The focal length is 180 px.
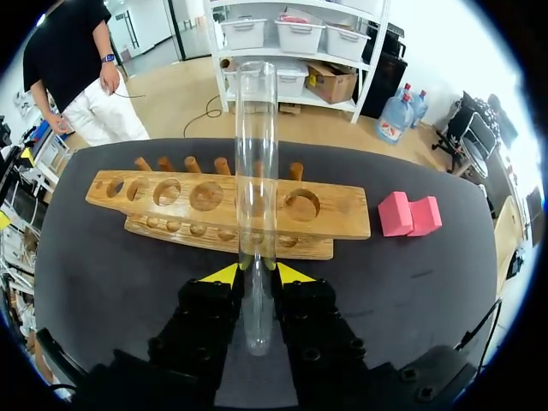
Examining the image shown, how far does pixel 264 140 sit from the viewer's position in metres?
0.087

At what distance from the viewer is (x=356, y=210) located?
0.338ft

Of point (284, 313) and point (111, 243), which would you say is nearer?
point (284, 313)

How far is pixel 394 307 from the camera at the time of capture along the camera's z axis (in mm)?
138

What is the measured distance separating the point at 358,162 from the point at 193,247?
238mm

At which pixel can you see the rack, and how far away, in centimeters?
(172, 201), 11.1 centimeters

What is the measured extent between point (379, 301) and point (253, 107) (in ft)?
0.709

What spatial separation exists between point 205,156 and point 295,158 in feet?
0.394

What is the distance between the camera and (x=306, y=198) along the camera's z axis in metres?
0.113

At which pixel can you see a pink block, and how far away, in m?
(407, 215), 0.152 m

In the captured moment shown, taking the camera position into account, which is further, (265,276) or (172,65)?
(172,65)

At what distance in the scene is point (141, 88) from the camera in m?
1.962

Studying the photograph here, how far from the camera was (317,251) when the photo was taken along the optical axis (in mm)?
161

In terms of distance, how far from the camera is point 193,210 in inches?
4.17

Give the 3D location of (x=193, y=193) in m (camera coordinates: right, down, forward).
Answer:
(-0.046, -0.004, 0.112)

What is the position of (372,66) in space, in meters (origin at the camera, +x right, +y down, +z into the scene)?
(0.780, -0.947, 0.842)

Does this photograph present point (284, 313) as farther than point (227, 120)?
No

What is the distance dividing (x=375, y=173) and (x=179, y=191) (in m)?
0.242

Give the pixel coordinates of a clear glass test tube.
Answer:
(255, 171)

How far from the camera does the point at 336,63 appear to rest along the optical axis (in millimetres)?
1083
